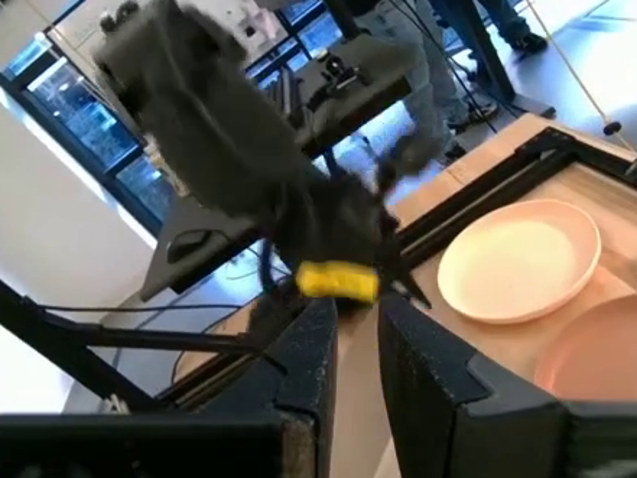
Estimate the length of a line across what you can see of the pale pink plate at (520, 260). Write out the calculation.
Real size ≈ 18.3 cm
Edge pixels: (441, 290), (599, 233)
Apparent size = √((599 - 441)² + (290 - 233)²) = 168 px
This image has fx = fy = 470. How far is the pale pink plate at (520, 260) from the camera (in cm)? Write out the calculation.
Depth = focal length × real size / apparent size = 470 × 18.3 / 168 = 51.2 cm
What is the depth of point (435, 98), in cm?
249.8
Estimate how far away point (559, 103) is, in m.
2.35
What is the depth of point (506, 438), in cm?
4.9
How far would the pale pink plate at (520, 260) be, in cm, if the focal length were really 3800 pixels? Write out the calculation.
Depth = focal length × real size / apparent size = 3800 × 18.3 / 168 = 413.9 cm
